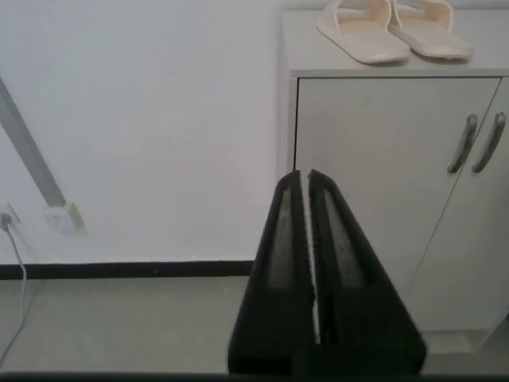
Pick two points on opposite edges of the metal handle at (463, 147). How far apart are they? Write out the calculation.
Physical span ≈ 7.1 cm
Edge pixels: (453, 173), (476, 116)
Span in pixels = √((476 − 453)² + (173 − 116)²) = 61 px
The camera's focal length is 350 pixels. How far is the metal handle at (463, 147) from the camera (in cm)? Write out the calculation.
Depth = focal length × physical span ÷ span in pixels = 350 × 7.1 ÷ 61 = 40.7 cm
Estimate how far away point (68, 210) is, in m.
0.71
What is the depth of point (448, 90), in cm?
35.3
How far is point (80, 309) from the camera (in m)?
0.82
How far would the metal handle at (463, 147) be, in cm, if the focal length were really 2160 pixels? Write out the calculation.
Depth = focal length × physical span ÷ span in pixels = 2160 × 7.1 ÷ 61 = 251.4 cm
